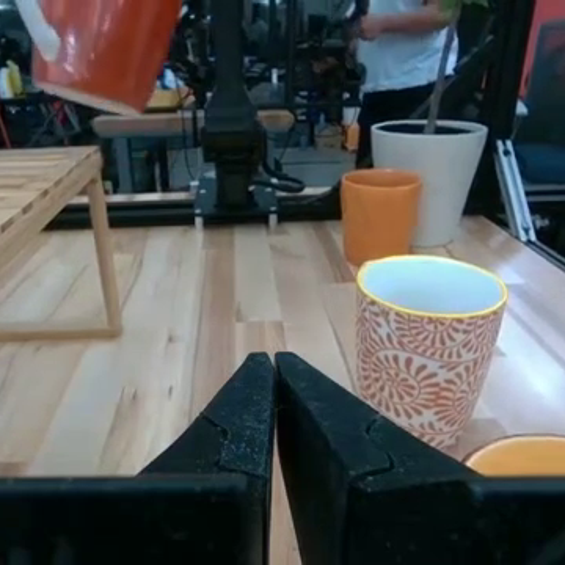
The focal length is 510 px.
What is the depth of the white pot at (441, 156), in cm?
68.6
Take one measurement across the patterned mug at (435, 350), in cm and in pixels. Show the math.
Real size ≈ 8.2 cm
Edge pixels: (358, 331), (489, 364)
Size in the image = √((489 − 358)² + (364 − 331)²) = 135 px
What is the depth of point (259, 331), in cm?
49.9
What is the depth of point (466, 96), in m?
0.74
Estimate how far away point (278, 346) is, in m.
0.47
